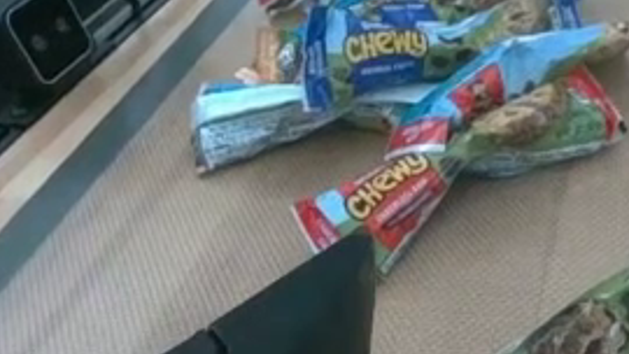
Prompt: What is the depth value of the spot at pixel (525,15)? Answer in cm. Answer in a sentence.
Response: The camera is 32 cm from the spot at pixel (525,15).

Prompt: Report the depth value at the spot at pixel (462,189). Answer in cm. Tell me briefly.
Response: Maybe 29 cm.

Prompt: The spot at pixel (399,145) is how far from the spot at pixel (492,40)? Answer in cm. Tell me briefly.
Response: Just about 7 cm.

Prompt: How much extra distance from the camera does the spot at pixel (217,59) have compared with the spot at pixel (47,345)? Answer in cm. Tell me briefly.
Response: 13 cm.

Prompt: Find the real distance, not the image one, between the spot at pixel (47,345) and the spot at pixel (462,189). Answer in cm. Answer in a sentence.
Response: It comes to 16 cm.

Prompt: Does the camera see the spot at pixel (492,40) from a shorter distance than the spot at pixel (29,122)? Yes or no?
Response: Yes.

